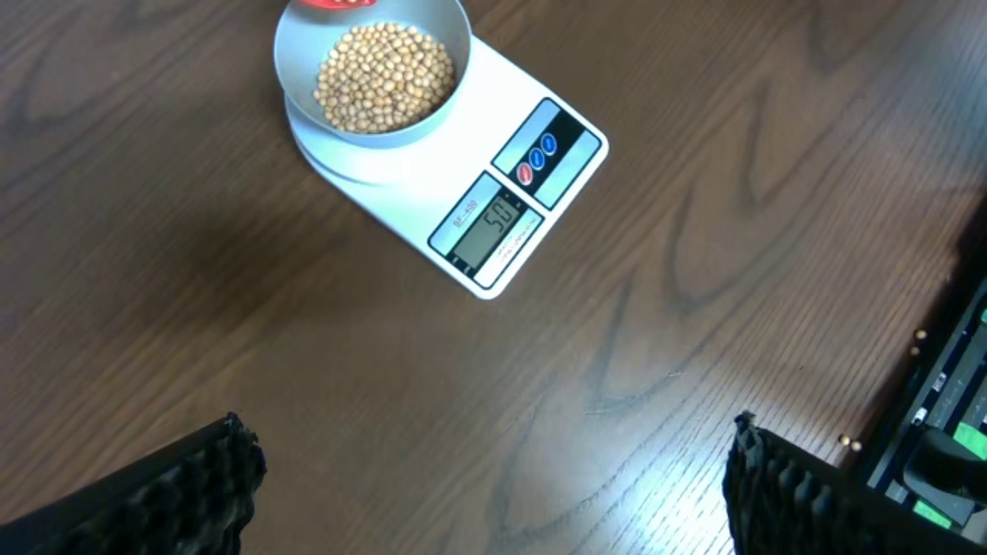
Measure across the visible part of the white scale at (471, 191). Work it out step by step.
Actual span ~ 15.2 cm
Edge pixels: (378, 218), (503, 57)
Apparent span = sqrt((503 - 378)**2 + (218 - 57)**2) = 204 px
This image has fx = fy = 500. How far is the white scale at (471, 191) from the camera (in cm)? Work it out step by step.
Depth = focal length * actual span / apparent span = 500 * 15.2 / 204 = 37.3 cm
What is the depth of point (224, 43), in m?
0.392
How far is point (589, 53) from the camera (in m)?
0.402
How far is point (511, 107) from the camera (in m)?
0.366
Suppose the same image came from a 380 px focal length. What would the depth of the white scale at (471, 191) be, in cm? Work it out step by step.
Depth = focal length * actual span / apparent span = 380 * 15.2 / 204 = 28.3 cm
